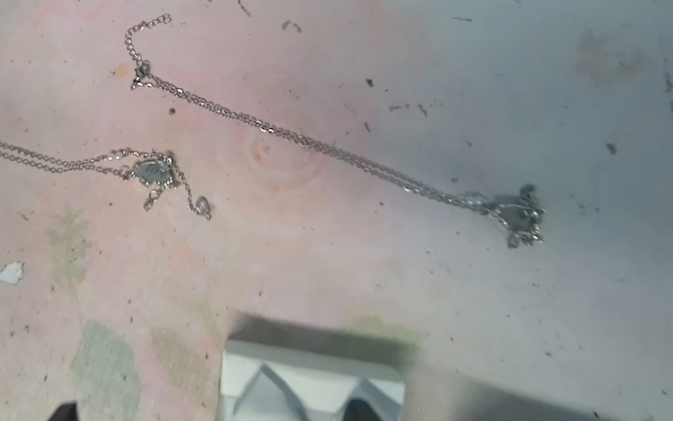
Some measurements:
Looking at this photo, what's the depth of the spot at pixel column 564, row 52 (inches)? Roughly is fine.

approx. 10 in

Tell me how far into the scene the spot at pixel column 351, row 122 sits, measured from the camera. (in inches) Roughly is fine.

approx. 9 in

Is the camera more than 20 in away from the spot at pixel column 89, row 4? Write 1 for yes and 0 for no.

0

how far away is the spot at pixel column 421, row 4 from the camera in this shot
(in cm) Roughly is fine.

approx. 25 cm

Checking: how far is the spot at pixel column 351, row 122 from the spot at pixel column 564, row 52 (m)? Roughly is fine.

approx. 0.10 m

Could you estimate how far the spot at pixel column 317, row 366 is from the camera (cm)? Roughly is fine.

approx. 22 cm

